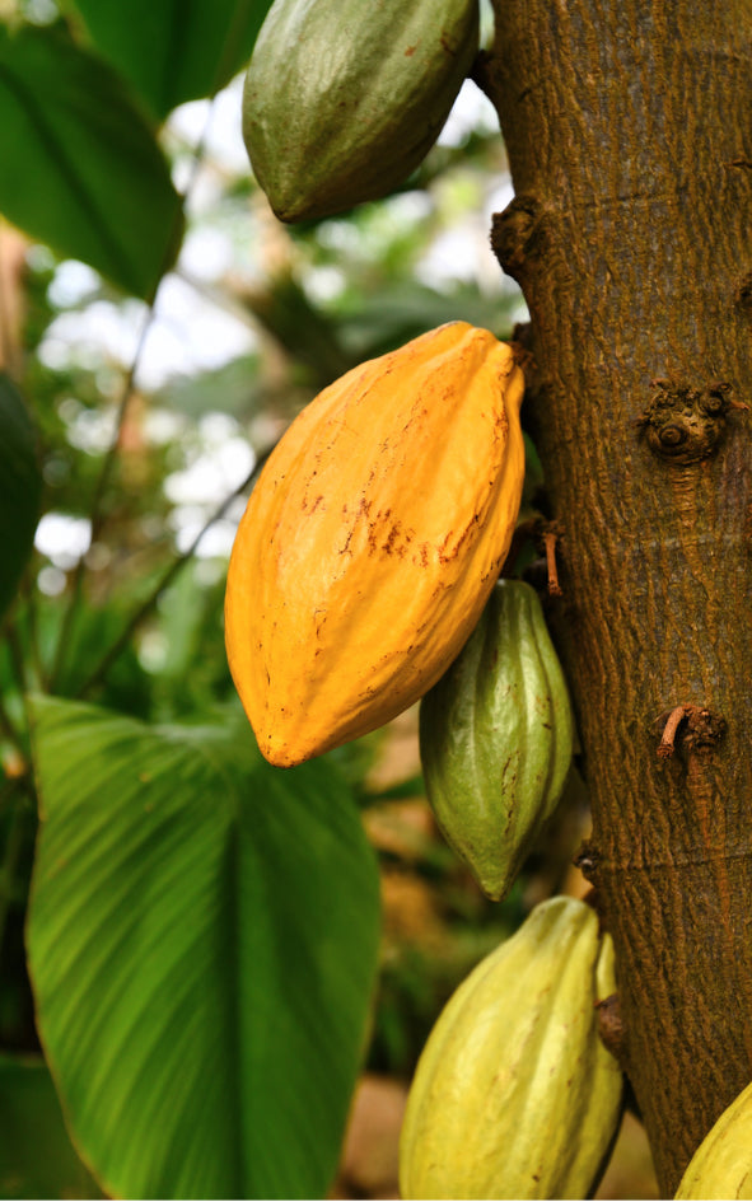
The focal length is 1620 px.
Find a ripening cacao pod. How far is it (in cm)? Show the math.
Position in the image: (374, 539)
Opposite edges: (267, 757), (477, 330)
Size in pixels = √((477 - 267)² + (757 - 330)²) = 476 px
True size ≈ 17.4 cm
Depth = focal length · true size / size in pixels = 1620 · 17.4 / 476 = 59.2 cm
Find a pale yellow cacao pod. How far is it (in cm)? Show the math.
Position in the image: (519, 1071)
Opposite edges: (471, 1196), (583, 903)
Size in pixels = √((583 - 471)² + (1196 - 903)²) = 314 px
True size ≈ 12.7 cm
Depth = focal length · true size / size in pixels = 1620 · 12.7 / 314 = 65.5 cm
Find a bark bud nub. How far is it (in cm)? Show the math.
Position in the image: (686, 420)
Opposite edges: (648, 442), (731, 389)
Size in pixels = √((731 - 648)² + (442 - 389)²) = 98 px
True size ≈ 3.7 cm
Depth = focal length · true size / size in pixels = 1620 · 3.7 / 98 = 61.2 cm
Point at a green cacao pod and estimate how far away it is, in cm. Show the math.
Position in the image: (499, 738)
Opposite edges: (489, 896), (514, 580)
Size in pixels = √((514 - 489)² + (896 - 580)²) = 317 px
True size ≈ 12.3 cm
Depth = focal length · true size / size in pixels = 1620 · 12.3 / 317 = 62.9 cm
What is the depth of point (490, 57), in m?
0.69
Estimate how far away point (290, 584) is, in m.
0.58
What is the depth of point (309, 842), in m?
0.90
